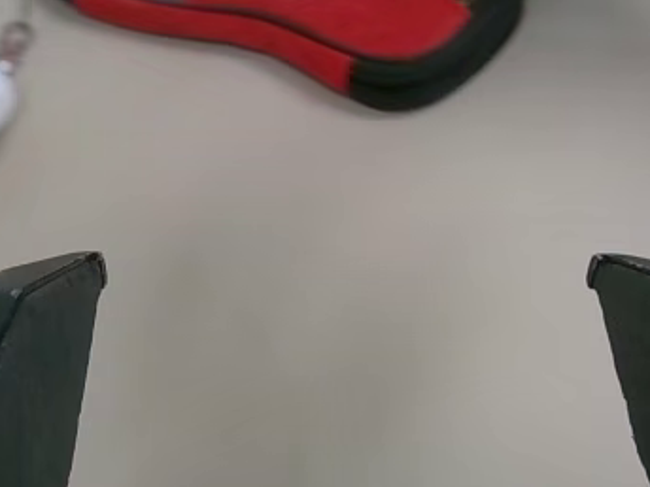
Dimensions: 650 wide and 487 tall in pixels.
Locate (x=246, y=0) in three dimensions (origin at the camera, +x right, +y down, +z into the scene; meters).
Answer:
(-0.034, -0.105, 0.317)

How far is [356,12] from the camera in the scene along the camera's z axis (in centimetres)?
30.6

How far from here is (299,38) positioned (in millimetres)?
303

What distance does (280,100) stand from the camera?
30.6 cm

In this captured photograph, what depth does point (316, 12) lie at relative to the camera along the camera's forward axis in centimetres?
30.8

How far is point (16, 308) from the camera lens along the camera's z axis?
0.239 feet

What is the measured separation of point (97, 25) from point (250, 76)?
82 mm

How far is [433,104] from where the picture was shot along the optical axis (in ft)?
0.98

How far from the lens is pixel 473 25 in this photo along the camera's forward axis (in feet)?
0.98

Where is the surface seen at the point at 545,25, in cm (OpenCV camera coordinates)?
(9.4, -9.4, 32.1)

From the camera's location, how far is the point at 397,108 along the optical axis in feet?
0.97

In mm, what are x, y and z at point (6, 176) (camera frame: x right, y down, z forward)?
(-125, -26, 285)

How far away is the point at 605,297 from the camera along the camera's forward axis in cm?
10.6
